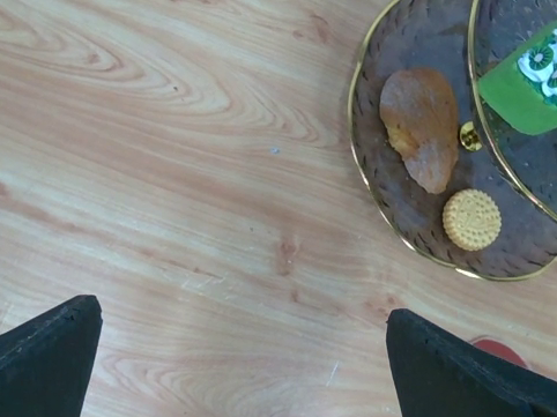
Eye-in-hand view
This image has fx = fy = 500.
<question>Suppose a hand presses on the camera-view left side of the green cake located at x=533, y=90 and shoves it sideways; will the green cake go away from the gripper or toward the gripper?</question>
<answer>away from the gripper</answer>
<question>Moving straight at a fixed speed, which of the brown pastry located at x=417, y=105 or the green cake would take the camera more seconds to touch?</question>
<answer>the brown pastry</answer>
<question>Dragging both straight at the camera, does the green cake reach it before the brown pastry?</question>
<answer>yes</answer>
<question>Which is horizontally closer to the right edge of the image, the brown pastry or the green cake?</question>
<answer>the green cake</answer>
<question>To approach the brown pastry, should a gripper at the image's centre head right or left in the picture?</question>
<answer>right</answer>
